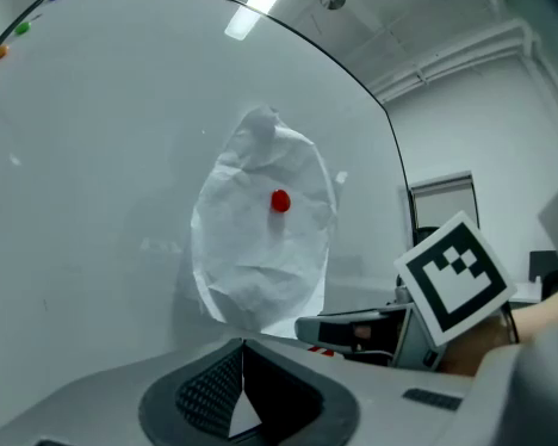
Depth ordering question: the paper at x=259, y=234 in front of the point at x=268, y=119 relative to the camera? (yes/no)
Yes
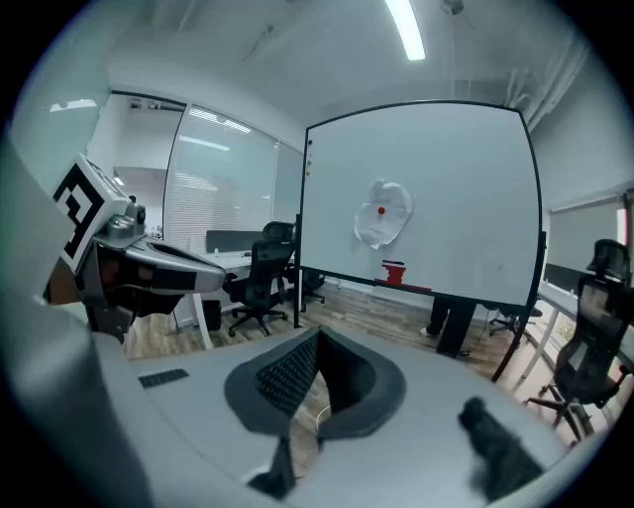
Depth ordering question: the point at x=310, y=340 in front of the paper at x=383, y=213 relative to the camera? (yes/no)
Yes
